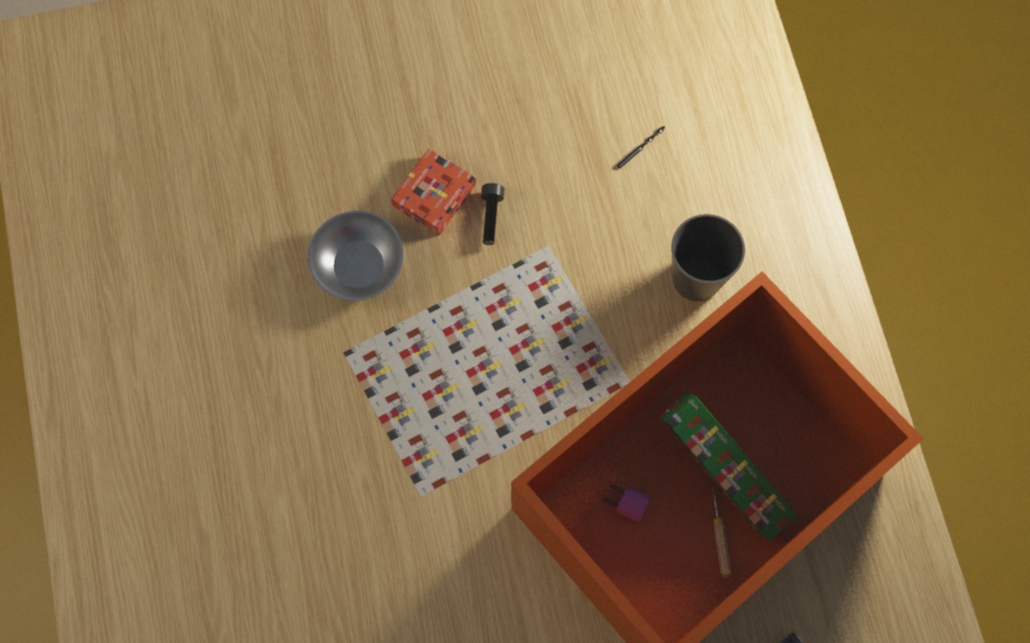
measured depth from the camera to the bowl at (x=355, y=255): 1.8 metres
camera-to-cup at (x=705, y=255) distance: 1.7 metres
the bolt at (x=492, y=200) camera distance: 1.8 metres
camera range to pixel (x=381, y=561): 1.6 metres
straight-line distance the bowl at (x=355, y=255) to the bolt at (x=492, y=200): 0.2 metres
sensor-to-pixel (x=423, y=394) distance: 1.7 metres
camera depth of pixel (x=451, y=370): 1.7 metres
